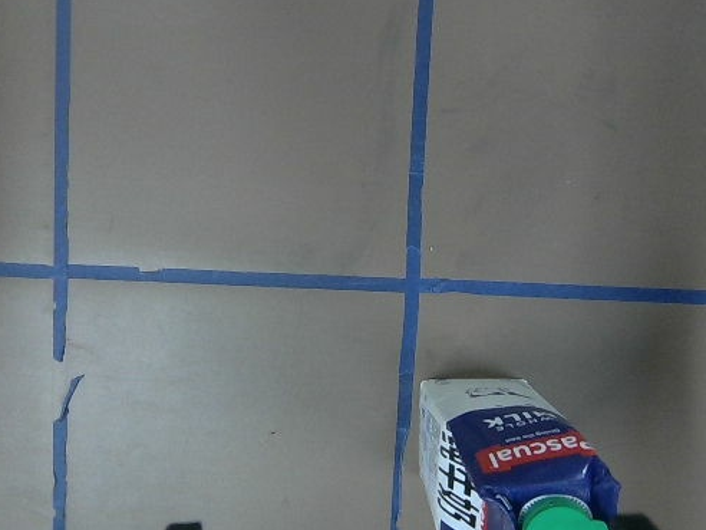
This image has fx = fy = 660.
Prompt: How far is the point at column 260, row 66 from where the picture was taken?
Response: 453mm

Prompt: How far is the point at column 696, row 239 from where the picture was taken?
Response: 459mm

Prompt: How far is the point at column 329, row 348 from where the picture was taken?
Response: 467mm

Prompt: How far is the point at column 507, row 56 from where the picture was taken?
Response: 451mm

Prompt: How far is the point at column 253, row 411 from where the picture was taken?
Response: 470mm

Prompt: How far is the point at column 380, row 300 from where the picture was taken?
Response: 464mm

